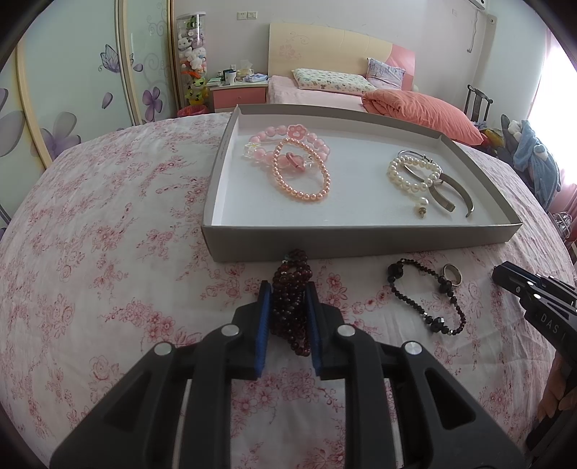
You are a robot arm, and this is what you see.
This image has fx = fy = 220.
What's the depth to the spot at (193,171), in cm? 19.9 centimetres
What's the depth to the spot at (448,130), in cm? 87.9 centimetres
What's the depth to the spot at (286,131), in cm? 23.2 centimetres
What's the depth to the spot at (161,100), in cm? 133.0 centimetres
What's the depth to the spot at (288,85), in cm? 141.1 centimetres
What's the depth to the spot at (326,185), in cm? 18.1 centimetres
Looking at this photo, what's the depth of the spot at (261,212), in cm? 16.5 centimetres
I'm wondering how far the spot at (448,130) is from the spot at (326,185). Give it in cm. 122.6 centimetres
